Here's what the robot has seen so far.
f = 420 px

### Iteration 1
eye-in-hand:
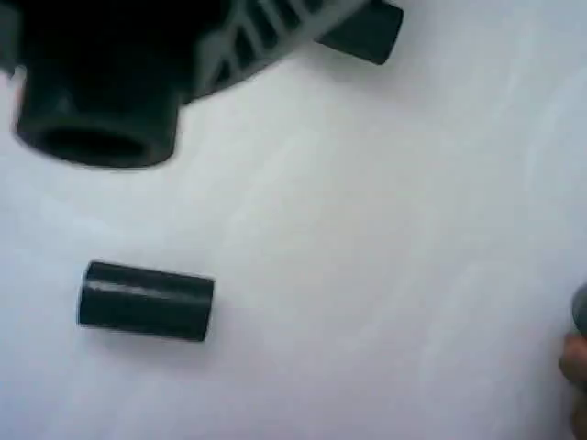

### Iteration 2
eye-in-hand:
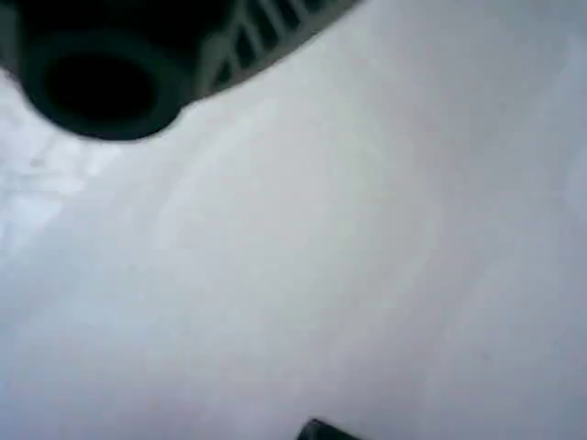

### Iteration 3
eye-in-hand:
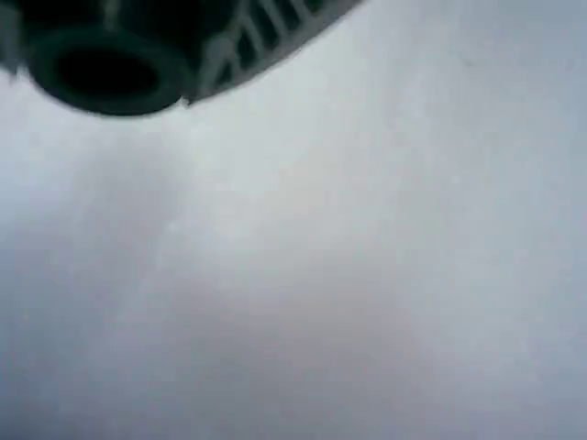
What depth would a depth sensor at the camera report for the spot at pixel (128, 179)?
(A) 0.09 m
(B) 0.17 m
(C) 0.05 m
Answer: (B)
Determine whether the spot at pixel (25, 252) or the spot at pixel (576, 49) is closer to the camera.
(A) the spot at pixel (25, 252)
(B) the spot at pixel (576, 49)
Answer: (B)
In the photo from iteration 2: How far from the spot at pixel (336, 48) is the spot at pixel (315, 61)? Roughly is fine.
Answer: 0.01 m
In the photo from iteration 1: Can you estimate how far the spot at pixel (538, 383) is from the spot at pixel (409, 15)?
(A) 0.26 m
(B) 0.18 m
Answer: (A)
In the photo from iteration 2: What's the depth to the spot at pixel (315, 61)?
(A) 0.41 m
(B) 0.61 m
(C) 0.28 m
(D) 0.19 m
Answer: (D)
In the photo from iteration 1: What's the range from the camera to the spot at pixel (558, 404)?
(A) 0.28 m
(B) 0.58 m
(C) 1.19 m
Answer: (A)
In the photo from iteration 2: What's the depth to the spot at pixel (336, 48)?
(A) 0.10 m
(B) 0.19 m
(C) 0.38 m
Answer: (B)
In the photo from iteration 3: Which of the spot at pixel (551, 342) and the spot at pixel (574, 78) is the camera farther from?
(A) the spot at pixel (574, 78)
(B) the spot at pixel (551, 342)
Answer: (B)
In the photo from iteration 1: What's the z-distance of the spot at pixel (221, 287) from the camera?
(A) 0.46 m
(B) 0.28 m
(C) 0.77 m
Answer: (B)
